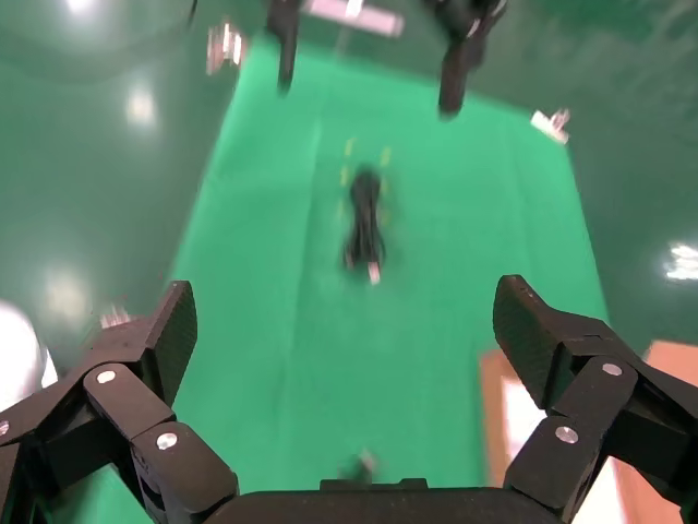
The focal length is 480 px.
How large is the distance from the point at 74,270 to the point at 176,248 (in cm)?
10.5

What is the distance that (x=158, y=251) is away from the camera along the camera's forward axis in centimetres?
50.9

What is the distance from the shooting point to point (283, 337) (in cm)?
51.0

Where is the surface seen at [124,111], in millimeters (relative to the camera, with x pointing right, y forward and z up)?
(-284, 583, 190)

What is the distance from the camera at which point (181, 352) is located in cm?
12.5

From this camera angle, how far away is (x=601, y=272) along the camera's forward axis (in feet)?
2.364

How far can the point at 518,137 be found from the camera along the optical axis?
820 mm

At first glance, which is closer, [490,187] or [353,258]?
[353,258]

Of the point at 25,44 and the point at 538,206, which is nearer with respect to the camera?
the point at 25,44

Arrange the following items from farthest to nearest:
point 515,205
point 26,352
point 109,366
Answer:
point 515,205
point 26,352
point 109,366

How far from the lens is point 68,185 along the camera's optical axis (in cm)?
51.1

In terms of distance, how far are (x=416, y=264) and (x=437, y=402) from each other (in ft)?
0.570

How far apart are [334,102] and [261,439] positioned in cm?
49.2

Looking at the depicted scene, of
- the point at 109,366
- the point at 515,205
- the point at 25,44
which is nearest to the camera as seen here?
the point at 109,366

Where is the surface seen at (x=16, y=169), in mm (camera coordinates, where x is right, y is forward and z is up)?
(-368, 499, 103)

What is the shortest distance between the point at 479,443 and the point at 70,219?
0.507 m

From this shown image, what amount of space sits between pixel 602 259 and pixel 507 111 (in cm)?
29.7

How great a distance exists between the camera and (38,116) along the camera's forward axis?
539 mm

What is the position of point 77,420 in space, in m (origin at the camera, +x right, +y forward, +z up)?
(-0.054, 0.090, -0.032)

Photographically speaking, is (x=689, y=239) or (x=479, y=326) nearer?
(x=479, y=326)

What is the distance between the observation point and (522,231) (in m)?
0.711

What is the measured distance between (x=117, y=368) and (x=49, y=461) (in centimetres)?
2.1

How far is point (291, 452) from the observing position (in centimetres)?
45.6
